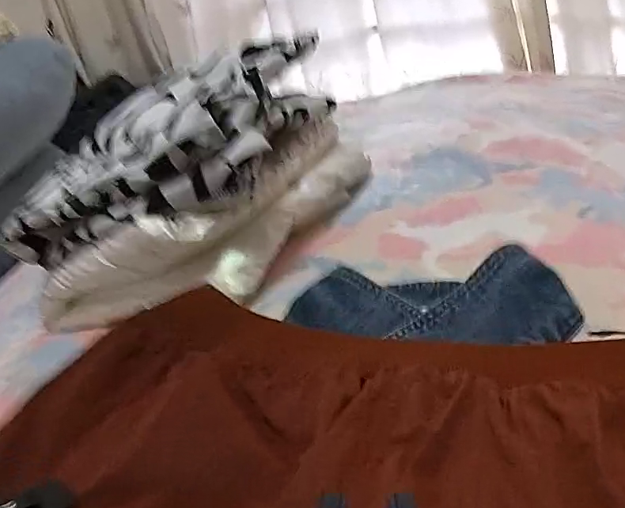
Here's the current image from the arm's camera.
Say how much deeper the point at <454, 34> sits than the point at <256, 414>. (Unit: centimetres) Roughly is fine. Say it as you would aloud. Ninety-four centimetres.
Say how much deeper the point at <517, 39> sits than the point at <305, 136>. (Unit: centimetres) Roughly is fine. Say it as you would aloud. Sixty-two centimetres.
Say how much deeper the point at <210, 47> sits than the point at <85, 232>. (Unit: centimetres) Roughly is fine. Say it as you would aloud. Ninety-one centimetres.
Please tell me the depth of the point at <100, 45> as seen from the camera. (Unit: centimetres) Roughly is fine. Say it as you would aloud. One hundred forty-three centimetres.
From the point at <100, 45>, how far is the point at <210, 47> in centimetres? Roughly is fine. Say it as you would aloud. Forty-three centimetres.
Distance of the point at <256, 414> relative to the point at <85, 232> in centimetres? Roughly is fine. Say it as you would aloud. Twenty-nine centimetres.
